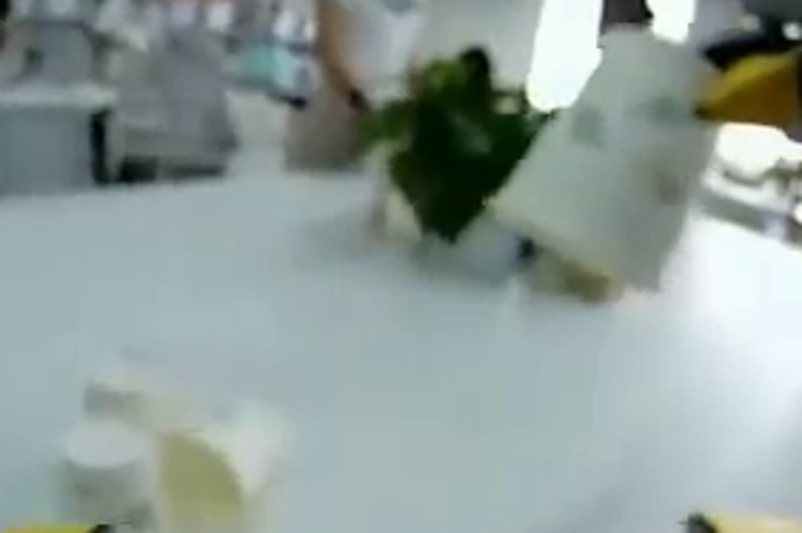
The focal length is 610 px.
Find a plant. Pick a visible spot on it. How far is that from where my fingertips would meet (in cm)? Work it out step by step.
Where the fingertips would meet: at (374, 502), depth: about 12.4 cm
Plant: at (452, 138), depth: about 80.3 cm
Forward = object depth - fingertip depth = 80.3 - 12.4 = 67.9 cm
Right of the fingertips: about 9.1 cm
Down from the fingertips: about -22.6 cm
Total distance = sqrt(forward^2 + right^2 + down^2) = sqrt(67.9^2 + 9.1^2 + (-22.6)^2) = 72.1 cm
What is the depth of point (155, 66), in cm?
271.5
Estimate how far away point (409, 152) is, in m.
0.877
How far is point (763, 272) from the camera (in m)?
1.231
